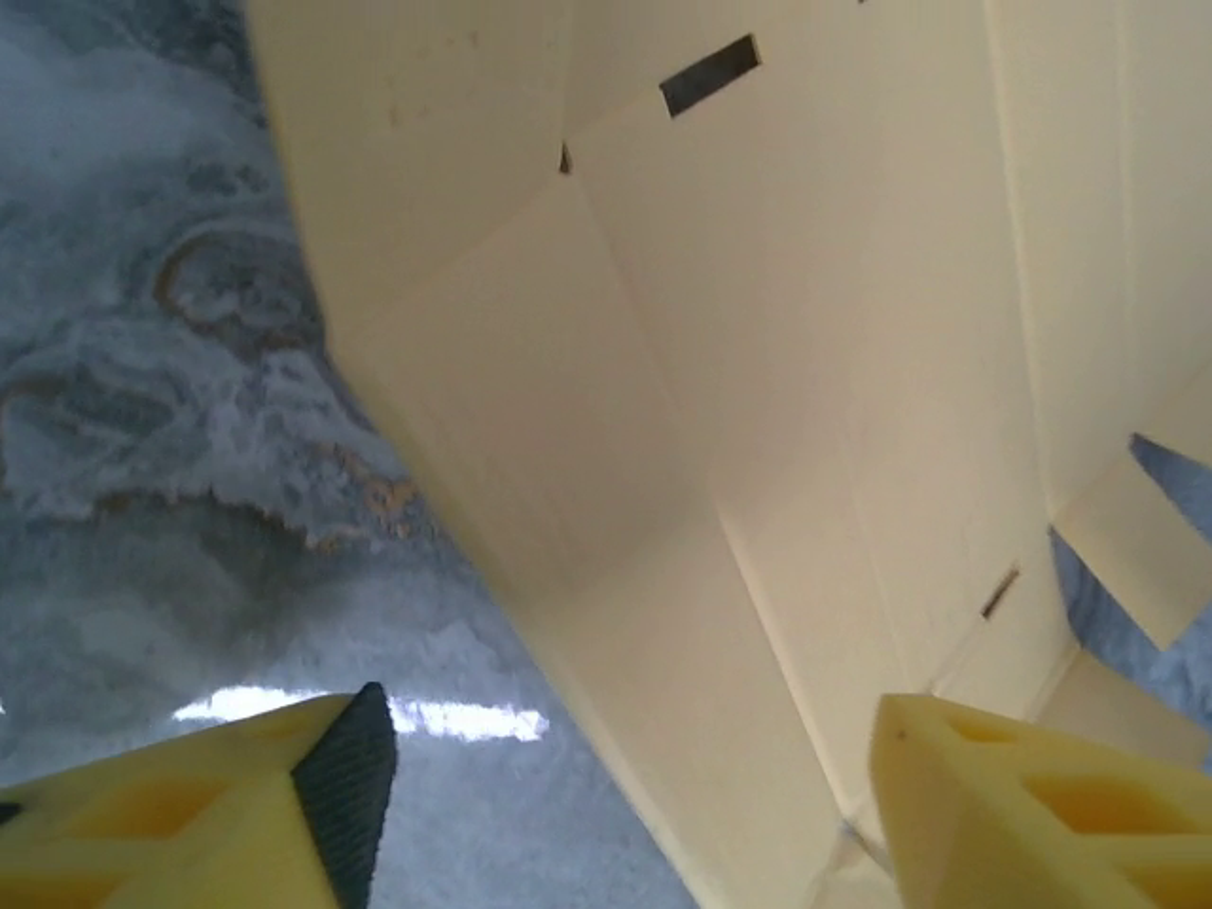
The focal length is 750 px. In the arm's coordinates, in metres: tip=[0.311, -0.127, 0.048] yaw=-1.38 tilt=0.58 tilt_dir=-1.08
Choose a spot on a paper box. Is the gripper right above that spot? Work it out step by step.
Paper box: at (758, 377)
Where the gripper would land: (511, 618)
Offset right in the image ≈ 0.042 m
Offset up in the image ≈ 0.038 m
Image right, in the arm's axes = (cos(yaw), sin(yaw)) = (cos(-1.38), sin(-1.38)) = (0.190, -0.982)
Image up, in the arm's axes = (-sin(yaw), cos(yaw)) = (0.982, 0.190)
Move = offset right · image right + offset up · image up = 0.042 · (0.190, -0.982) + 0.038 · (0.982, 0.190) = (0.045, -0.034) m
New position = tip + move = (0.311, -0.127) + (0.045, -0.034) = (0.356, -0.161) m
Length of the move = √(0.045² + (-0.034)²) = 0.056 m
Lined up (within 0.02 m)? 0.056 ≥ 0.02, so no
